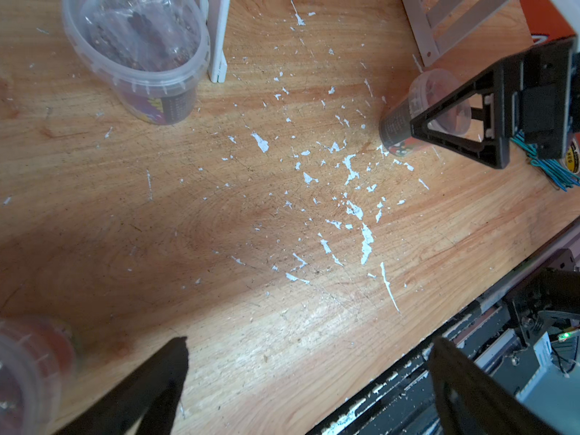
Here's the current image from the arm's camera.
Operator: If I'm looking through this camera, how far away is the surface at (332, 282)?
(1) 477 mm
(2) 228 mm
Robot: 2
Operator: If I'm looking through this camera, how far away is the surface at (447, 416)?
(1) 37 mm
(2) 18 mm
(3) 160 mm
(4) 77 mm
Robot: 4
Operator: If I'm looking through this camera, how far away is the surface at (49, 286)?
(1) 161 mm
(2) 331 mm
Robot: 1
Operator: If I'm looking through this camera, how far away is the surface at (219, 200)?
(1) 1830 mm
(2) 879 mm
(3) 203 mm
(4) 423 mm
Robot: 3
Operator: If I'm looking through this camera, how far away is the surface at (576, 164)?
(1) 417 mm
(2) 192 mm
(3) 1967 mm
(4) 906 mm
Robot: 1
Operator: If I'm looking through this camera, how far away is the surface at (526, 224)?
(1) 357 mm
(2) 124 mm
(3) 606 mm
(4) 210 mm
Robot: 1
